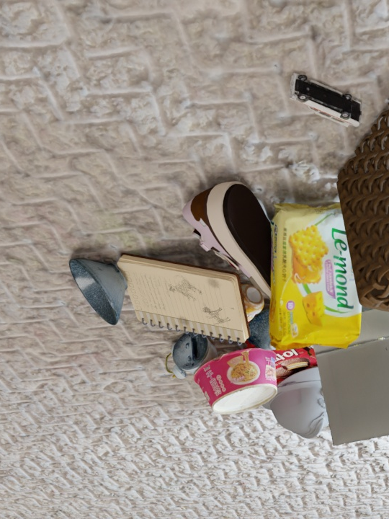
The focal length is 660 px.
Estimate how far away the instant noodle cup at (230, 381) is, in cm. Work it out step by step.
Edge pixels: (194, 381), (277, 381)
True span ≈ 16.9 cm
Span in pixels = 277 - 194 = 83 px
Depth = focal length · true span / span in pixels = 660 · 16.9 / 83 = 134.4 cm
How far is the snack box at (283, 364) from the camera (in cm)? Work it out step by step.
Edge pixels: (246, 347), (315, 354)
True span ≈ 15.1 cm
Span in pixels = √((315 - 246)² + (354 - 347)²) = 69 px
Depth = focal length · true span / span in pixels = 660 · 15.1 / 69 = 144.4 cm
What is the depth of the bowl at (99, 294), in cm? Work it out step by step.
Edge pixels: (72, 258), (118, 322)
True span ≈ 13.7 cm
Span in pixels = √((118 - 72)² + (322 - 258)²) = 79 px
Depth = focal length · true span / span in pixels = 660 · 13.7 / 79 = 114.5 cm
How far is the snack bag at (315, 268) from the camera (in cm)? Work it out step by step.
Edge pixels: (318, 206), (317, 345)
True span ≈ 22.5 cm
Span in pixels = √((318 - 317)² + (345 - 206)²) = 139 px
Depth = focal length · true span / span in pixels = 660 · 22.5 / 139 = 106.8 cm
